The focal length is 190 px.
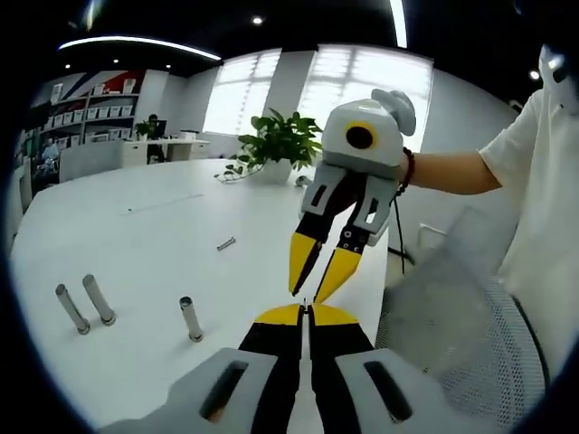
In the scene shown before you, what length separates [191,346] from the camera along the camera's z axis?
0.491 ft

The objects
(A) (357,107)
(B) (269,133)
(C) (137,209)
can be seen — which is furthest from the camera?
(B) (269,133)

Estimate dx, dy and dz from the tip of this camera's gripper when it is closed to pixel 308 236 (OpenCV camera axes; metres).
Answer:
(0.002, -0.046, 0.039)

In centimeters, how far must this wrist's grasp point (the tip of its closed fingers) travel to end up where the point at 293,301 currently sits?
15.9

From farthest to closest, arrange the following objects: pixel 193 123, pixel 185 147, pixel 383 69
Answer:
pixel 193 123
pixel 185 147
pixel 383 69

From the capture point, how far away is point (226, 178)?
78.1 cm

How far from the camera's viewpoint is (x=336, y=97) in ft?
7.254

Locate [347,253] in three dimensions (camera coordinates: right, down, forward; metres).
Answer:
(0.034, 0.025, 0.142)

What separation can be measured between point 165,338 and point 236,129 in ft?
12.002

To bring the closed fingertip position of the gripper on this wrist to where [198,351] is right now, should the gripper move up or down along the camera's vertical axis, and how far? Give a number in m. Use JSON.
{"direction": "down", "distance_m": 0.082}

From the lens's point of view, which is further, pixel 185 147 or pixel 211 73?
pixel 211 73

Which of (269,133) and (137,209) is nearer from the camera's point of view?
(137,209)

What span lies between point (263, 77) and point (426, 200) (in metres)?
3.241

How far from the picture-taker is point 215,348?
0.524 feet

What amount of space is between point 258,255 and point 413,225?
228.8 cm

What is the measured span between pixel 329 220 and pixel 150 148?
4239 millimetres

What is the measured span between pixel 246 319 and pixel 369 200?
0.654 feet

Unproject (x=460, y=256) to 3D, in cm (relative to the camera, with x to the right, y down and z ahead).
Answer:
(25.1, 5.6, 22.4)

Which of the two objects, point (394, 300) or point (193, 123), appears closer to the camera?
point (394, 300)

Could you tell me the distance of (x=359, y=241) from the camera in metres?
0.146

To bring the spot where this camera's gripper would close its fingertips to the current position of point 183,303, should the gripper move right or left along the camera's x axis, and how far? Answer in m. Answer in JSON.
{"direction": "left", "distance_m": 0.113}

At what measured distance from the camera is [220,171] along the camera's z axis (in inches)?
35.50

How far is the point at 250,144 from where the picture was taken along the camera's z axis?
815 mm

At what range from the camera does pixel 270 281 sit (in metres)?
0.291

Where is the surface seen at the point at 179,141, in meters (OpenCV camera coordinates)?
(-2.049, -1.324, 2.515)

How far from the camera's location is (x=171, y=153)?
9.702 feet

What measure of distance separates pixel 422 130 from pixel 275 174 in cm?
205.8
